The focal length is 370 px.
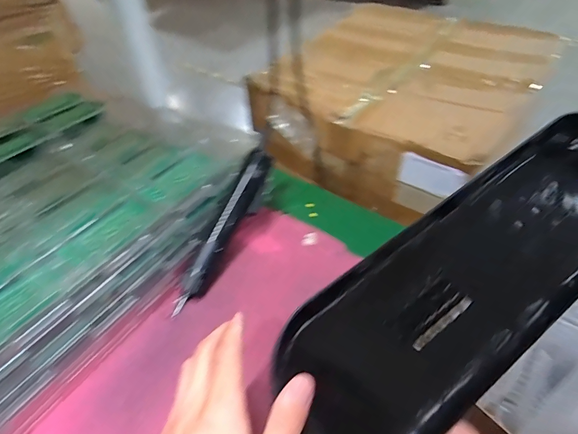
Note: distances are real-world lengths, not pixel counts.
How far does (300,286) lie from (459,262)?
0.634 ft

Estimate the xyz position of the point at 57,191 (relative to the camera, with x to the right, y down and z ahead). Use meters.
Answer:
(-0.300, -0.032, 0.463)

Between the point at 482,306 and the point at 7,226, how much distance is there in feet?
1.928

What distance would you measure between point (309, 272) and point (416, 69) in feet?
1.934

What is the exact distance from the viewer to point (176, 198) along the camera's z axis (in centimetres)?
44.3

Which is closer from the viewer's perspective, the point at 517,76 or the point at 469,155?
the point at 469,155

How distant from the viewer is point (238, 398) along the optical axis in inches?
8.64

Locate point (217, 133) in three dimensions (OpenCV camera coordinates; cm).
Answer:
(-12.2, -14.2, 62.6)

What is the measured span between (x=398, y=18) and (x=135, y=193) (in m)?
0.903

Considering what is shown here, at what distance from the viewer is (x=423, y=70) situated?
2.706 feet

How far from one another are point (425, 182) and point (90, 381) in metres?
0.577

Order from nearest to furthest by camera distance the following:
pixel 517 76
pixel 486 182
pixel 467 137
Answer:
pixel 486 182
pixel 467 137
pixel 517 76

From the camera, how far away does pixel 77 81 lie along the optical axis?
3.366 feet

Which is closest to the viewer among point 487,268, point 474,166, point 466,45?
point 487,268

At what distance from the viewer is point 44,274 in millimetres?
371

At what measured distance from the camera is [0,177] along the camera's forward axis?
49.0cm

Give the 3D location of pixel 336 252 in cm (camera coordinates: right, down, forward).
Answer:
(6.0, 4.6, 47.2)

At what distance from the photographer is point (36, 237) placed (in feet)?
1.361

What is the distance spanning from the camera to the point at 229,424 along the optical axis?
207 millimetres

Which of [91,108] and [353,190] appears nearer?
[91,108]

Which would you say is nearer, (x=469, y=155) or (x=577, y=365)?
(x=469, y=155)

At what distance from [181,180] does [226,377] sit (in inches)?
11.54

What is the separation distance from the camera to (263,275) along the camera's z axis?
1.467 feet
